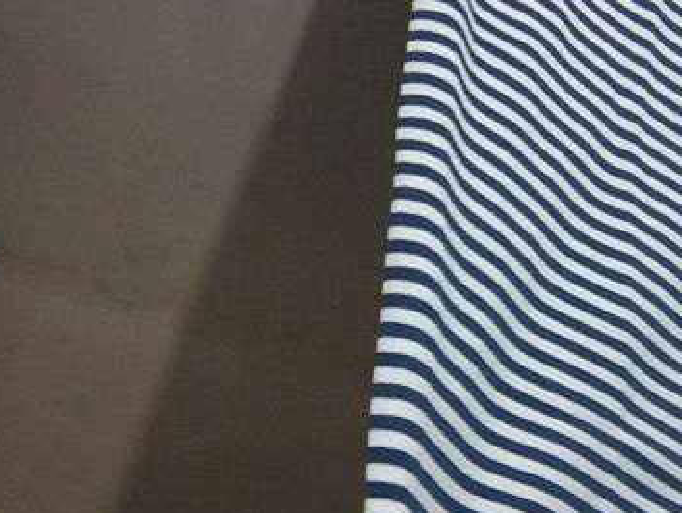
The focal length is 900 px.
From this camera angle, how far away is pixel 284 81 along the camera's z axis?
288 millimetres

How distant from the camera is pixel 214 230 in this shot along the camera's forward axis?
0.29 m

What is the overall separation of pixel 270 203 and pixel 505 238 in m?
0.09

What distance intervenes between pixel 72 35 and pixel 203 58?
43 millimetres

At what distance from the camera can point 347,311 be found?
29.0cm

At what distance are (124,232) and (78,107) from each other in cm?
4.3

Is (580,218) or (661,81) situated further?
(661,81)

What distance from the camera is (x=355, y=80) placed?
0.29 m

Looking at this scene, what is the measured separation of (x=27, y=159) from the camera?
0.29 metres

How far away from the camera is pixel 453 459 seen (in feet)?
0.69

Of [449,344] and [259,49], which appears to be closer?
[449,344]

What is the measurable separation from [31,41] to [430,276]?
0.528 feet

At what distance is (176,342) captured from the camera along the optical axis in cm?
28.8

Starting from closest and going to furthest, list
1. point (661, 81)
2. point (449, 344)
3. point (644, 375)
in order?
point (449, 344), point (644, 375), point (661, 81)

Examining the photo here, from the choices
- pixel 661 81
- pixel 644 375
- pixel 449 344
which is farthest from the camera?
pixel 661 81

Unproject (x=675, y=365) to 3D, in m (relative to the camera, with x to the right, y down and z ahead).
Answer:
(0.094, 0.030, 0.255)

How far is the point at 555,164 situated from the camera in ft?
0.83

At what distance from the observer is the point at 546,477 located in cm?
22.4

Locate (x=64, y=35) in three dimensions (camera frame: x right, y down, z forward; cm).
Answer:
(-8.9, -7.1, 28.6)

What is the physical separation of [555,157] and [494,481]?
9.2cm

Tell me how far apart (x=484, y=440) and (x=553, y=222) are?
66mm

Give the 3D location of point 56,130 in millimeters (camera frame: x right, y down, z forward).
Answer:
(-92, -41, 287)
